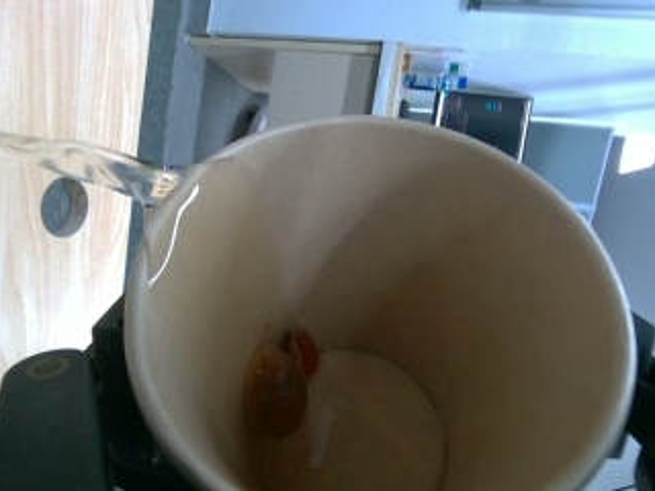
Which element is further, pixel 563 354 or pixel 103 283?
pixel 103 283

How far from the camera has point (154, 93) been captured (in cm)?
139.5

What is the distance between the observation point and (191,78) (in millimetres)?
1592

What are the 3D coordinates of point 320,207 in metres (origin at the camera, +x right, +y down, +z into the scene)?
(-0.002, -0.009, 0.106)

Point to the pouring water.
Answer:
[33, 154]

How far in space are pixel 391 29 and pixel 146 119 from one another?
0.82m

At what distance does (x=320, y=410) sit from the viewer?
13.4 centimetres

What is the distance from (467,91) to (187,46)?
1.07 metres

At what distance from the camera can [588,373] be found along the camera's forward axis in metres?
0.07

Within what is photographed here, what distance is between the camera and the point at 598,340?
7.3 centimetres

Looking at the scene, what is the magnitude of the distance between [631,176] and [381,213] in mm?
2538

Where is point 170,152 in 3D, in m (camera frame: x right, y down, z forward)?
(-0.551, -0.328, 1.542)

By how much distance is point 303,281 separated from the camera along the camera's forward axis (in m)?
0.13

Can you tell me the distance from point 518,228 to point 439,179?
0.02 meters

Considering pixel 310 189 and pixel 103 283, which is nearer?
pixel 310 189

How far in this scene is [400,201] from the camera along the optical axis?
10.7 cm

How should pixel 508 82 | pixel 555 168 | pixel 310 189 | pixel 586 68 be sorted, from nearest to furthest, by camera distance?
pixel 310 189 < pixel 586 68 < pixel 508 82 < pixel 555 168

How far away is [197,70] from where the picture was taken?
1.62m
